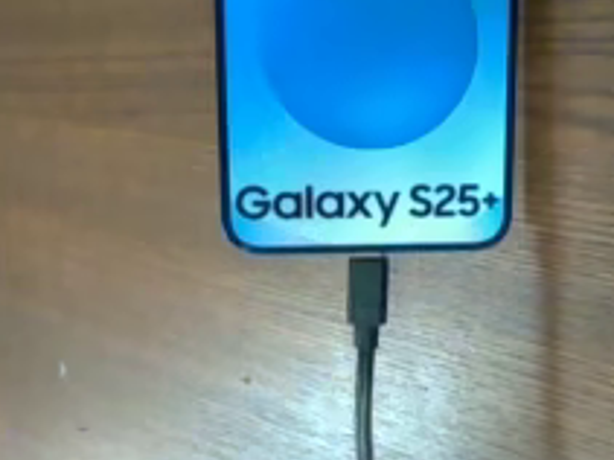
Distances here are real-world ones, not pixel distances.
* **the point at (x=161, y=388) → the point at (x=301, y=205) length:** 19.4 centimeters
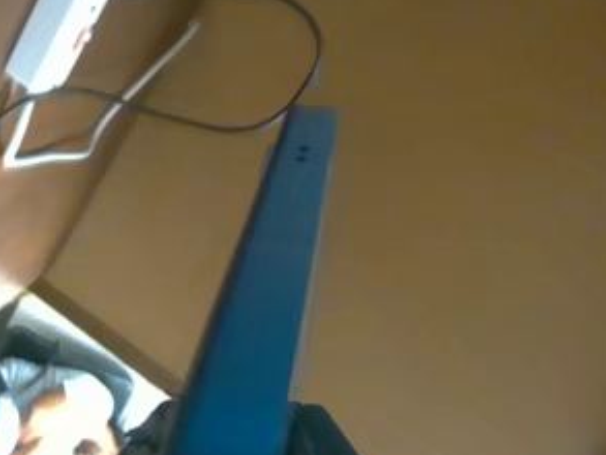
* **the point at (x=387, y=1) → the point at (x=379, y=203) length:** 24.3 centimeters
